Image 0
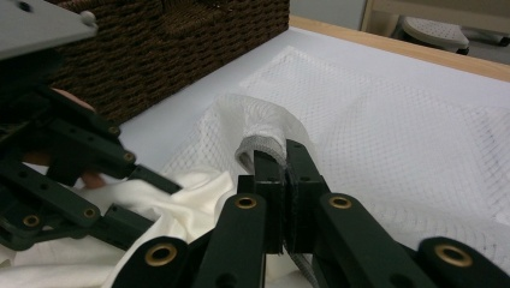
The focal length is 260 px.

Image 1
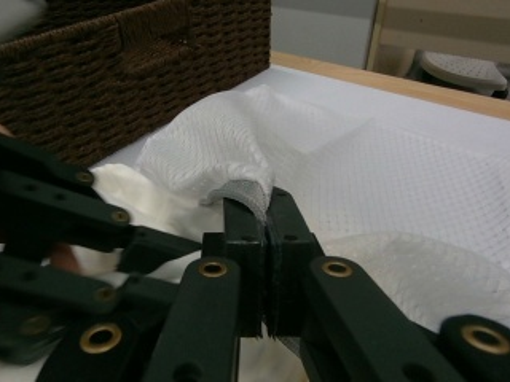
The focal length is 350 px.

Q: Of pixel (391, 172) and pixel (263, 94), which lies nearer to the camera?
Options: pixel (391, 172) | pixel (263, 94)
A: pixel (391, 172)
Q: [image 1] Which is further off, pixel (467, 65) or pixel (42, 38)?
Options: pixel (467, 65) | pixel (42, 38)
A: pixel (467, 65)
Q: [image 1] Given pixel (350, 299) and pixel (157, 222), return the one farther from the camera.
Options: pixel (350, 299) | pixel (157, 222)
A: pixel (157, 222)
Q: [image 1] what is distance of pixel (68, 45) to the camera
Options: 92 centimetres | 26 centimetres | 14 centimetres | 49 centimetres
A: 26 centimetres
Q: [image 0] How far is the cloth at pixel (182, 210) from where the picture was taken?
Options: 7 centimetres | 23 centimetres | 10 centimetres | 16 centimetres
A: 16 centimetres
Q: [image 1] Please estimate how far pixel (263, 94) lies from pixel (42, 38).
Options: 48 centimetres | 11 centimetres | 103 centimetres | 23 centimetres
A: 23 centimetres
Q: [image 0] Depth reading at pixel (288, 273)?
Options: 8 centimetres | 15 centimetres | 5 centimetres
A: 15 centimetres
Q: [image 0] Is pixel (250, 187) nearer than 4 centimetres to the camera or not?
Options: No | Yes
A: No
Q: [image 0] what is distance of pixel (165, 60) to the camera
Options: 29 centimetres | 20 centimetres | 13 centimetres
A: 29 centimetres
